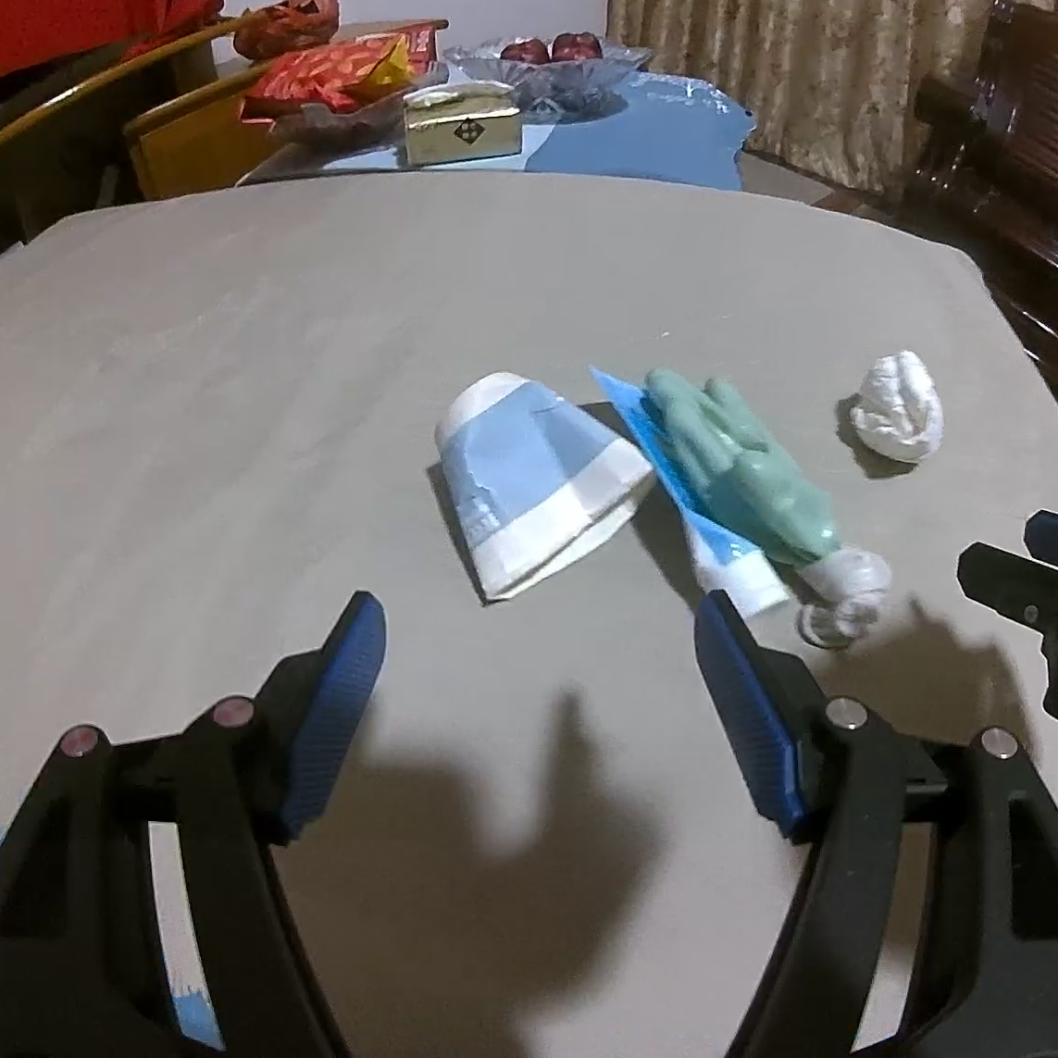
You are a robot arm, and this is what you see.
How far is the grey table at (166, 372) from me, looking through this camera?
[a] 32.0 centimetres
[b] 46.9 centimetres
a
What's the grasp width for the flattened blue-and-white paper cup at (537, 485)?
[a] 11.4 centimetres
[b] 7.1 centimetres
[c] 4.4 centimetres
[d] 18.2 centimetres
b
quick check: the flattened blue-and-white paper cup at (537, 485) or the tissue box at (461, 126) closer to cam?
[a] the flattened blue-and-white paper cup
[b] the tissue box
a
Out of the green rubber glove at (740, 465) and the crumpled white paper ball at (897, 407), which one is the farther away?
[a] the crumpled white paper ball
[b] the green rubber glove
a
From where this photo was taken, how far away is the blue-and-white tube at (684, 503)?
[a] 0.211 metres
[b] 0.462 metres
a
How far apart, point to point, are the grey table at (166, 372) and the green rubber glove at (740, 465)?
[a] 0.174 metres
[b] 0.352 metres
b
